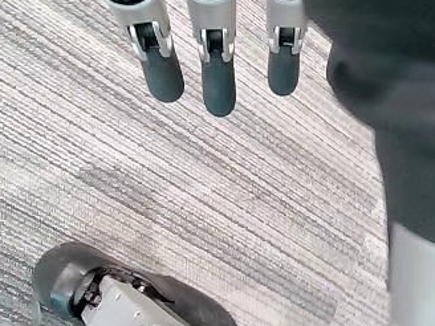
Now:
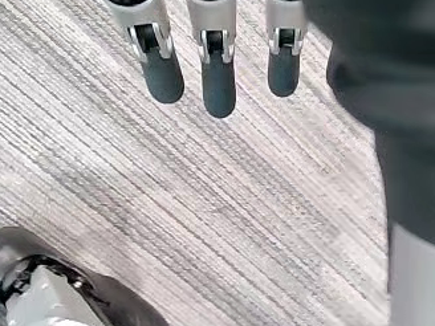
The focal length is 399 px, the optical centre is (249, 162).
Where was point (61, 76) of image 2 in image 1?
[86, 89]
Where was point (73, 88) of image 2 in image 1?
[99, 99]
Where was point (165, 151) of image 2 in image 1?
[197, 148]
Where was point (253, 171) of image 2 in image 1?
[284, 153]
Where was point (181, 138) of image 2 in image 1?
[209, 132]
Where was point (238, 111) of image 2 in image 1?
[261, 96]
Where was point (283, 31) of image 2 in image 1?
on the gripper
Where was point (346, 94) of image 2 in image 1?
on the gripper
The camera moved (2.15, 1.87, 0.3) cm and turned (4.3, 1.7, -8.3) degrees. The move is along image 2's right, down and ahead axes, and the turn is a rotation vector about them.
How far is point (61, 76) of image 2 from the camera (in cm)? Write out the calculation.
Same point in image 1: (86, 89)
Lens distortion: small
Without the rotation = (86, 89) rotated by (-4.3, -1.7, 8.3) degrees = (84, 95)
Parallax in x = 84 - 61 = 23 px
Pixels from centre = 84 - 249 = -165 px
Depth = (focal length * move right - pixels from centre * move ahead) / parallax = (399 * 2.15 - (-165) * 0.3) / 23 = (857.85 - (-49.5)) / 23 = 907.35 / 23 = 39.5 cm
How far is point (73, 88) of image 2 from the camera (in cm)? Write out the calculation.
Same point in image 1: (99, 99)
Lens distortion: small
Without the rotation = (99, 99) rotated by (-4.3, -1.7, 8.3) degrees = (96, 107)
Parallax in x = 96 - 73 = 23 px
Pixels from centre = 96 - 249 = -153 px
Depth = (focal length * move right - pixels from centre * move ahead) / parallax = (399 * 2.15 - (-153) * 0.3) / 23 = (857.85 - (-45.9)) / 23 = 903.75 / 23 = 39.3 cm
